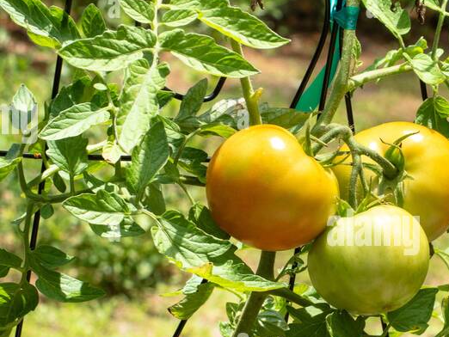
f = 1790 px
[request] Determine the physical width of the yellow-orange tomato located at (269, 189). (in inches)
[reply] It's about 2.9 inches across.
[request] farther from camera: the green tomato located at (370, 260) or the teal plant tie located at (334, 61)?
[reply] The teal plant tie is the farther one.
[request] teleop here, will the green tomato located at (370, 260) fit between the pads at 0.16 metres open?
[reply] Yes.
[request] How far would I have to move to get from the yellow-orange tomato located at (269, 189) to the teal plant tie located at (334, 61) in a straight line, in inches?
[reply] 7.0 inches or so.
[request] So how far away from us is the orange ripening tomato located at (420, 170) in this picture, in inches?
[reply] It's 40.5 inches away.
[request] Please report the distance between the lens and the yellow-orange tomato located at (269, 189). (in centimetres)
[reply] 97.4 centimetres.
